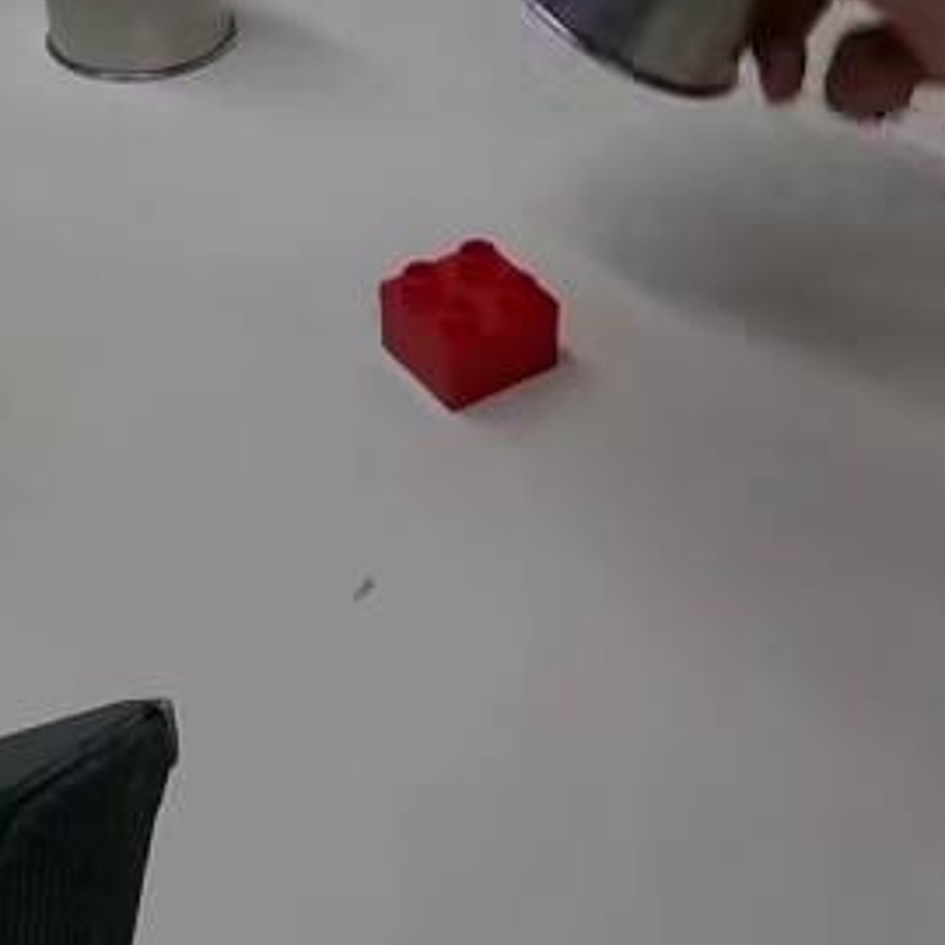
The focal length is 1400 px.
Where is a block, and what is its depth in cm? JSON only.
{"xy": [470, 320], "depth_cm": 30.5}
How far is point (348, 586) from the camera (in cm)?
28.2
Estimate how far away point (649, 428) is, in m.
0.32
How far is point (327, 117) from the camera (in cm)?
40.1
